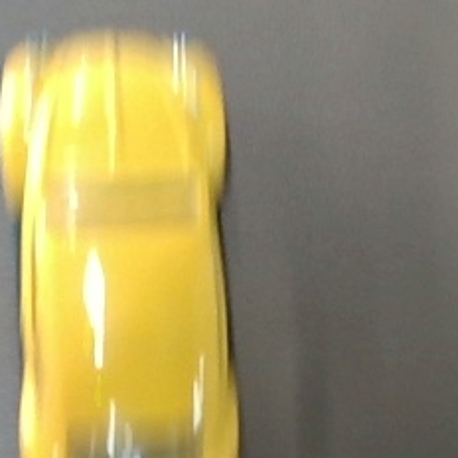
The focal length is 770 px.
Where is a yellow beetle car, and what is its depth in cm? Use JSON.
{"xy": [111, 117], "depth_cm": 13.6}
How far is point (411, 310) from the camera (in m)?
0.186
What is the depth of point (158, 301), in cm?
13.4
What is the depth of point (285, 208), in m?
0.182
